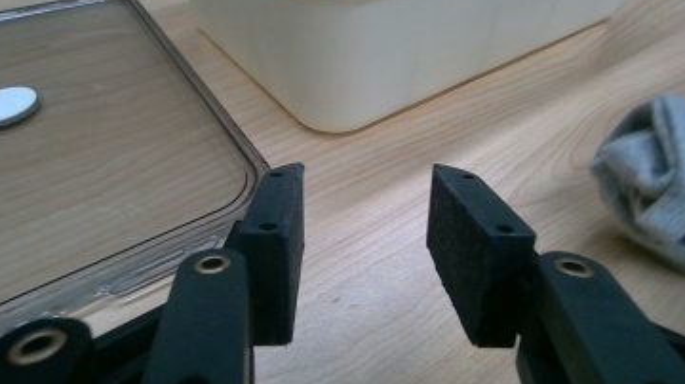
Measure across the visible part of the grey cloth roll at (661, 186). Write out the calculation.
Real size ≈ 5.8 cm
Opposite edges: (661, 96), (661, 255)
Apparent size = 255 − 96 = 159 px
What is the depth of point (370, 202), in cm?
18.2
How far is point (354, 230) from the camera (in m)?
0.171
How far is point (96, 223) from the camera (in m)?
0.173
